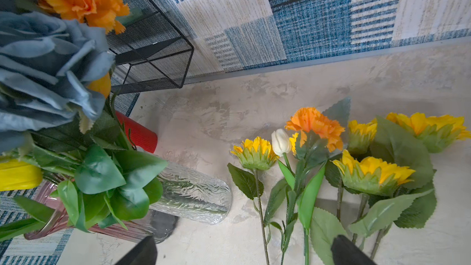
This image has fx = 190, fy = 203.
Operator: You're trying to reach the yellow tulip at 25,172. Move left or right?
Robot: left
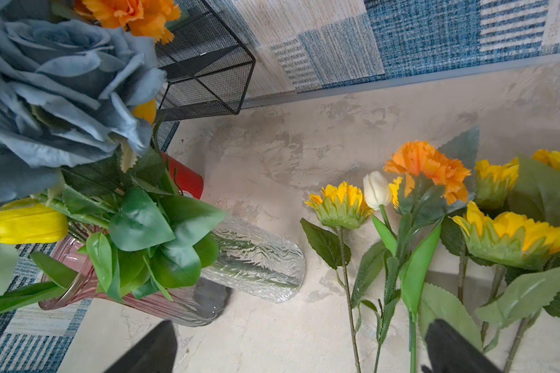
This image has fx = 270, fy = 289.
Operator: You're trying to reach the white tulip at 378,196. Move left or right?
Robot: right
